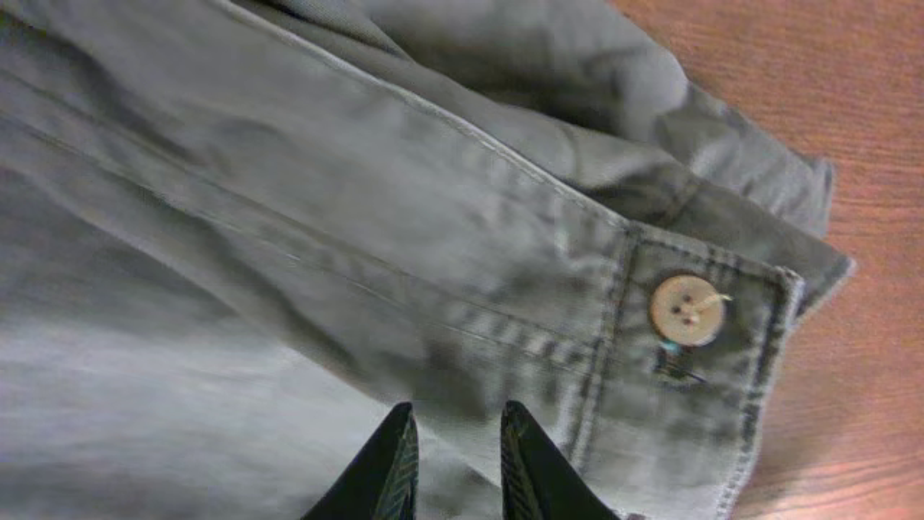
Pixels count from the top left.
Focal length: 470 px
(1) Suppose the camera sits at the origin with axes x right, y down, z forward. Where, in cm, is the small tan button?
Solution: (5.1, 0.9, 10.6)
